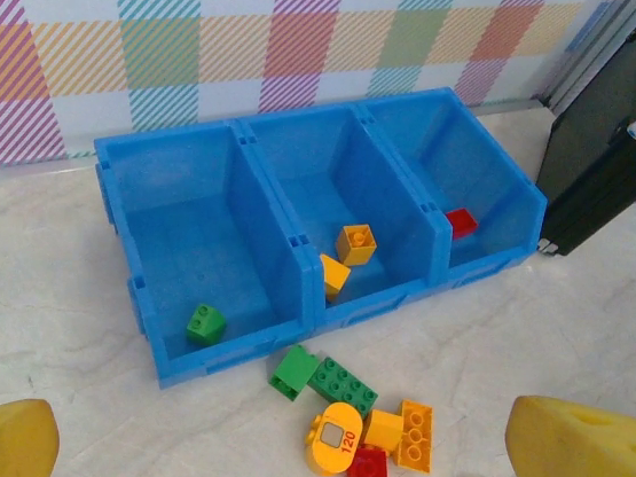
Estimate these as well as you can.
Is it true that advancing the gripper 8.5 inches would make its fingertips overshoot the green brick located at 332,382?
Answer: no
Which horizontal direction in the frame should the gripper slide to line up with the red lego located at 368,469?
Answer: right
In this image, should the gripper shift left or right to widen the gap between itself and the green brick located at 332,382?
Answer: left
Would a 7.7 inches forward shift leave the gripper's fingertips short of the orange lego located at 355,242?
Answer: yes
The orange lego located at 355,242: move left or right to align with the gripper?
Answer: left
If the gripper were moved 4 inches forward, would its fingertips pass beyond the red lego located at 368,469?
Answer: no
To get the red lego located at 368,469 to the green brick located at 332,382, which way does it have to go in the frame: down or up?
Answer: up
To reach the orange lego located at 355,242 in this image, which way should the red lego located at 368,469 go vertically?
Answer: up
